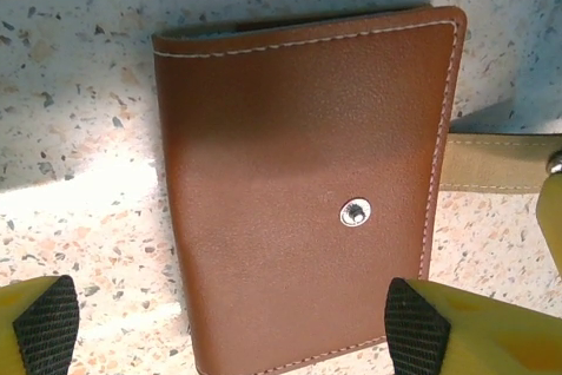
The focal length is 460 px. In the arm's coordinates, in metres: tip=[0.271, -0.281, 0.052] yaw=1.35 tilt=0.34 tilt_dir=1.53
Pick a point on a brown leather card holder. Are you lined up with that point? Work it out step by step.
Brown leather card holder: pixel (291, 122)
Going straight down, the gripper lands at: (199, 232)
Error right in the picture ≈ 0.022 m
Error up in the picture ≈ 0.029 m
Picture right, in the arm's axes = (cos(yaw), sin(yaw)) = (cos(1.35), sin(1.35)) = (0.219, 0.976)
Picture up, in the arm's axes = (-sin(yaw), cos(yaw)) = (-0.976, 0.219)
Move = error right · picture right + error up · picture up = 0.022 · (0.219, 0.976) + 0.029 · (-0.976, 0.219) = (-0.023, 0.028) m
New position = tip + move = (0.271, -0.281) + (-0.023, 0.028) = (0.248, -0.253) m
Distance to move = √((-0.023)² + 0.028²) = 0.036 m
Lined up (within 0.02 m)? 0.036 ≥ 0.02, so no
